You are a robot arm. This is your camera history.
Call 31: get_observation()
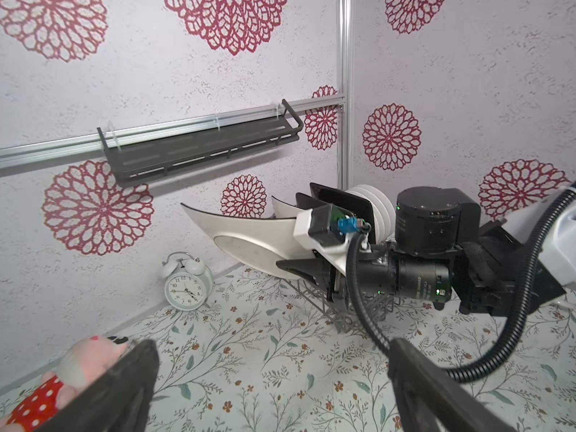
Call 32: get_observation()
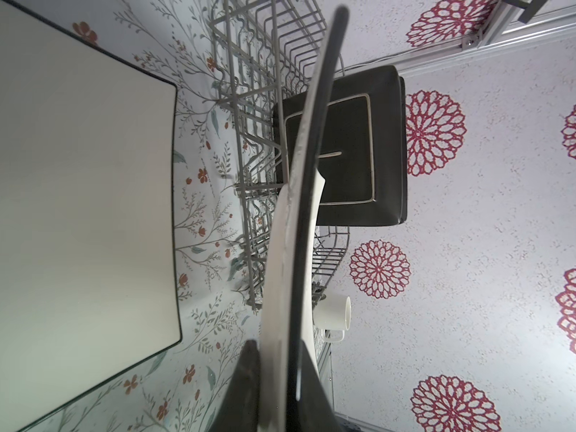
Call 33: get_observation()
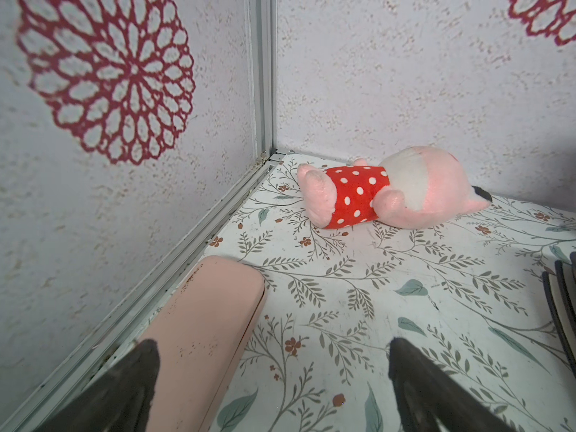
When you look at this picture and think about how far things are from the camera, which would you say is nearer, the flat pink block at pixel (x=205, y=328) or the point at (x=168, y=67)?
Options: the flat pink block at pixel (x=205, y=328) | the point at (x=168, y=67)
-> the flat pink block at pixel (x=205, y=328)
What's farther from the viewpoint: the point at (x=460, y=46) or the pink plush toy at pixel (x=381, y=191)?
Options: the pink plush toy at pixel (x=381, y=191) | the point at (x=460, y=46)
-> the point at (x=460, y=46)
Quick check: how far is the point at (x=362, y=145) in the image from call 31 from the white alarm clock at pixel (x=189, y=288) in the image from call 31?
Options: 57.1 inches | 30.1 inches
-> 30.1 inches
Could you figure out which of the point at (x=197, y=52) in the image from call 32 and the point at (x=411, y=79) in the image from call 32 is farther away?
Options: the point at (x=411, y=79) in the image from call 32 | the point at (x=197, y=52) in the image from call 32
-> the point at (x=411, y=79) in the image from call 32
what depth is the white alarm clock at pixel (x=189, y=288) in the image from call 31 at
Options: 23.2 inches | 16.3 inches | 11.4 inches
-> 23.2 inches
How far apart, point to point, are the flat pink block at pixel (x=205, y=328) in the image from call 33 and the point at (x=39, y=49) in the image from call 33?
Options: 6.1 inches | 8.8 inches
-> 8.8 inches
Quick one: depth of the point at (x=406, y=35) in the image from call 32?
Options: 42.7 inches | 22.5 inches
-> 22.5 inches
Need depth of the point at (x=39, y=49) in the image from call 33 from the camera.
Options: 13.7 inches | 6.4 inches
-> 6.4 inches
